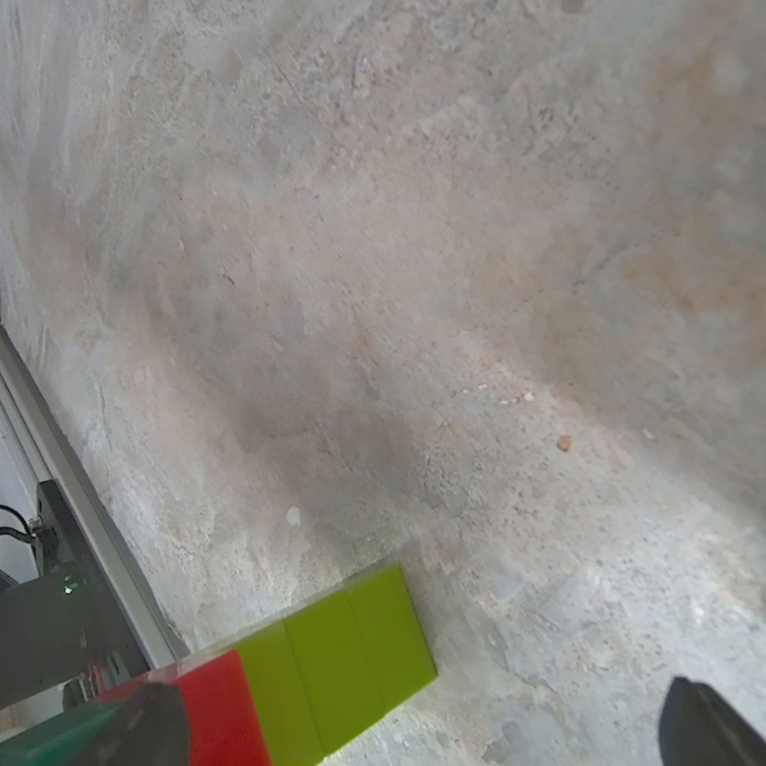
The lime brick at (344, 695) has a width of 2 cm.
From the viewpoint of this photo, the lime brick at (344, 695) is 16 cm away.
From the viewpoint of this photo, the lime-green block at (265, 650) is 15 cm away.
